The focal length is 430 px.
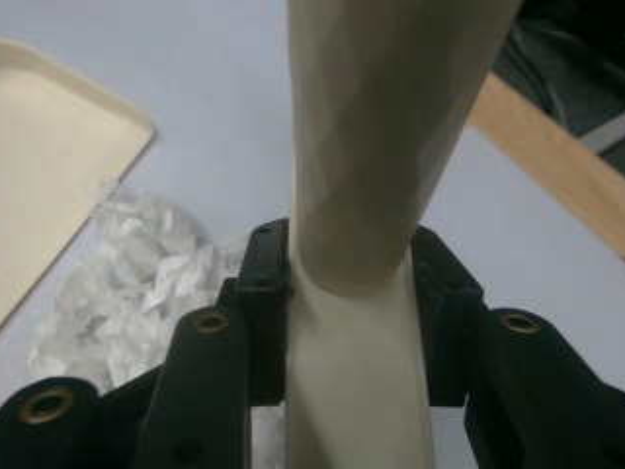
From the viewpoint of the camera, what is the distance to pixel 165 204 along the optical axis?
0.223 meters

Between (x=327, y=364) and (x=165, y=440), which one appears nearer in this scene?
(x=165, y=440)

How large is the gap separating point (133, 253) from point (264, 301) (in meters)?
0.148

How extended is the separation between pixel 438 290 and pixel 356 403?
0.025m

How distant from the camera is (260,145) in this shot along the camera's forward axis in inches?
10.32

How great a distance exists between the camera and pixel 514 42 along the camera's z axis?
1559 mm

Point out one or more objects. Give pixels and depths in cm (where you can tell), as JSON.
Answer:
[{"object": "brush handle", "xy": [374, 174]}, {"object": "scraps", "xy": [135, 284], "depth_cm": 19.6}]

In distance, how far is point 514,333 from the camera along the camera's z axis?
7.0 cm

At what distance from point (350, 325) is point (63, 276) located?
0.559 feet

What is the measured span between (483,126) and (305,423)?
320 mm

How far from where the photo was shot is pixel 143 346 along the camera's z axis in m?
0.171

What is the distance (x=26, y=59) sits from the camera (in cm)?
26.5

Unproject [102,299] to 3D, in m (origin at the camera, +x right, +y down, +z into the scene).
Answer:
(-0.097, 0.030, 0.192)

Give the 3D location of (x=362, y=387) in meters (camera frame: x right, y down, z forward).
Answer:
(0.009, 0.027, 0.076)

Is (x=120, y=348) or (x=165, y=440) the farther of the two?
(x=120, y=348)

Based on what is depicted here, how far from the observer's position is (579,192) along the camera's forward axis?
1.039ft

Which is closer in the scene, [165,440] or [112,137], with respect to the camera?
[165,440]

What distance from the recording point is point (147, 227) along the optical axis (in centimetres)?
21.1
